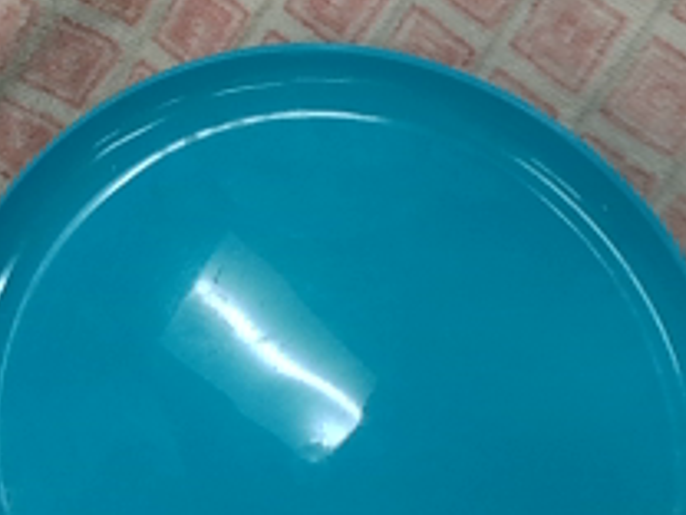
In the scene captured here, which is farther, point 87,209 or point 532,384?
point 87,209

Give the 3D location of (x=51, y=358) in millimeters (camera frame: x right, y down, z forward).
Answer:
(-66, 23, 230)

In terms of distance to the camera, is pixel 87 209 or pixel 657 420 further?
pixel 87 209

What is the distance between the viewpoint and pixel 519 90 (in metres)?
0.210

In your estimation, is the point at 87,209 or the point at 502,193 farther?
the point at 87,209

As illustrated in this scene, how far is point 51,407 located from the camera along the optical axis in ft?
0.756

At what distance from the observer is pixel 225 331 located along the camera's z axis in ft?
0.725

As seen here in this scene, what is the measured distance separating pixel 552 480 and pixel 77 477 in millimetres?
106

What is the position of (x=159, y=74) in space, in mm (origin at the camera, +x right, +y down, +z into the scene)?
(-38, -38, 213)

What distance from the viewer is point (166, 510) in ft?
0.738

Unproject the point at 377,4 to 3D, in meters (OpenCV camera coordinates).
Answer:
(0.007, -0.054, 0.217)

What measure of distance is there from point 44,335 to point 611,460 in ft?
0.418

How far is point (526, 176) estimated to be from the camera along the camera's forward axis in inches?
8.02

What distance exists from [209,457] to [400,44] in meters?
0.099

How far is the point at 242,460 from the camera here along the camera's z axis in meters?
0.221

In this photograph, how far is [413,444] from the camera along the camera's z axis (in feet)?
0.695

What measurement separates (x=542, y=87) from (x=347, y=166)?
1.70 inches

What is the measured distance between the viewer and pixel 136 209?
8.84 inches

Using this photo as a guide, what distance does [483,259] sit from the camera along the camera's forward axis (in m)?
0.208
